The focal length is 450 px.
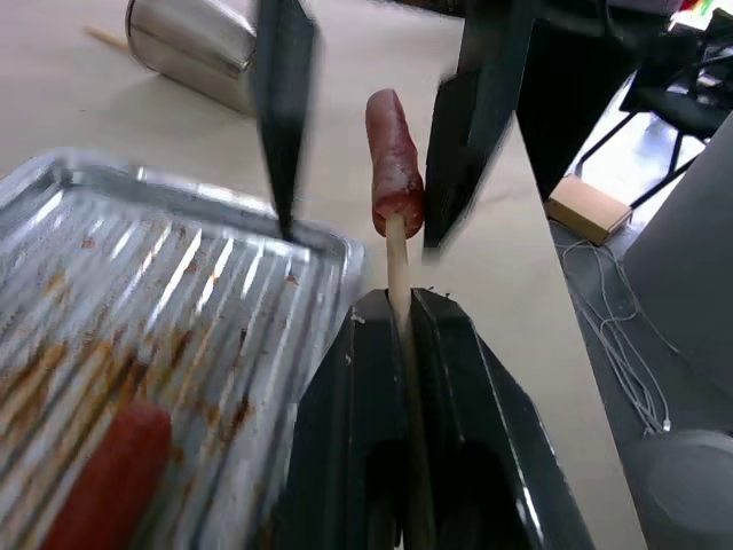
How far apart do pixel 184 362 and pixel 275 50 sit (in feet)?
0.340

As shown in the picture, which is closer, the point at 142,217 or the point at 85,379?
the point at 85,379

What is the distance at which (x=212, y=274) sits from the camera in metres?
0.180

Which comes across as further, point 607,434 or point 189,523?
point 607,434

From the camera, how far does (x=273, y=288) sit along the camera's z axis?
0.179 m

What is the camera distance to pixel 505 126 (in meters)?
0.096

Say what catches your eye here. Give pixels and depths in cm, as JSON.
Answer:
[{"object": "silver tray", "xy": [172, 287], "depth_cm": 17.4}, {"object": "red-brown sausage", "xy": [394, 159], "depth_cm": 12.2}, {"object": "wooden skewer", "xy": [396, 258], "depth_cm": 10.3}, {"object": "shiny grey cylinder", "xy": [194, 40], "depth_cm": 28.7}]

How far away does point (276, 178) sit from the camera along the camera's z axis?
3.99 inches

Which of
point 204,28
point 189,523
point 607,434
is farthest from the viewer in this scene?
point 204,28

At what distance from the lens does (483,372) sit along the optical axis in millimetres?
66

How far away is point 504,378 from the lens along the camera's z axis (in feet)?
0.219

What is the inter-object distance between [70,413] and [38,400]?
11 mm

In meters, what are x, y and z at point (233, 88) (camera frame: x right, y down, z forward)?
(-0.078, -0.120, 0.285)

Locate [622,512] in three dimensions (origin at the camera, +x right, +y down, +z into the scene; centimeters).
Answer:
(8.3, 7.3, 13.9)

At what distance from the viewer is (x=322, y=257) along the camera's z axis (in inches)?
7.52

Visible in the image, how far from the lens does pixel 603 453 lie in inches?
6.06

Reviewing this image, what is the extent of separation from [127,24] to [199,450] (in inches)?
12.11

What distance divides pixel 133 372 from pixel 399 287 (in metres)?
0.099
